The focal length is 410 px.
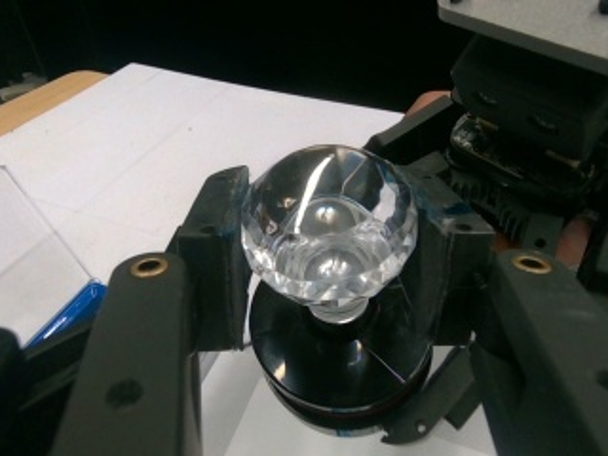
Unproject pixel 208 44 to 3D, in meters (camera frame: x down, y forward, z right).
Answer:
(-0.407, 0.909, -0.213)

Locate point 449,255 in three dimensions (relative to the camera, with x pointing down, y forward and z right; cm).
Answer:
(0.5, 8.1, 2.8)

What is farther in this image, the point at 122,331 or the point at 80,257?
the point at 80,257

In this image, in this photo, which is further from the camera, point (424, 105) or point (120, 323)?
point (424, 105)

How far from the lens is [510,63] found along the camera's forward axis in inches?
4.63

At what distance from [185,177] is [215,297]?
12.01 inches

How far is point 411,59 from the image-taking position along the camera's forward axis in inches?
28.68

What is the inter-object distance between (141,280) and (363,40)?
769mm

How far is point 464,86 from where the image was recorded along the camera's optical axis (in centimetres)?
13.1

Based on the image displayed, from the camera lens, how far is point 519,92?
0.380ft

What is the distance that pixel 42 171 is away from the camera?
36.4 cm

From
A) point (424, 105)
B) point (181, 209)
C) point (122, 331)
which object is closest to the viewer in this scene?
point (122, 331)

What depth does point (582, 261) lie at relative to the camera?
5.26 inches

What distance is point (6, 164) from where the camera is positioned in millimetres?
368

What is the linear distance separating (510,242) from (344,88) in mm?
719

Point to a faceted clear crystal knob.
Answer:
(327, 223)

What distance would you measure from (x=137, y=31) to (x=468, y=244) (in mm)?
1118

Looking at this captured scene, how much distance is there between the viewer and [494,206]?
0.151m
